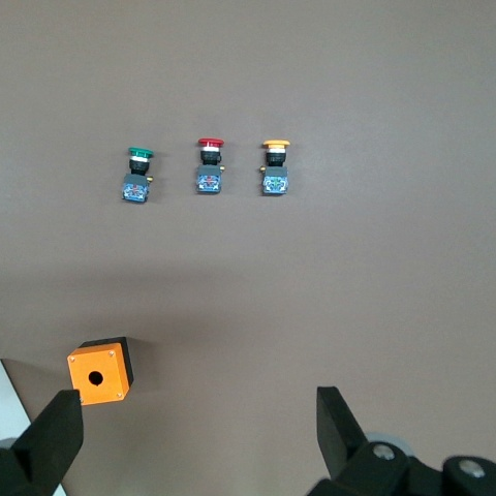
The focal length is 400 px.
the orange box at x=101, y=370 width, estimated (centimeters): 8.5
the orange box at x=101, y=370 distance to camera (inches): 22.9
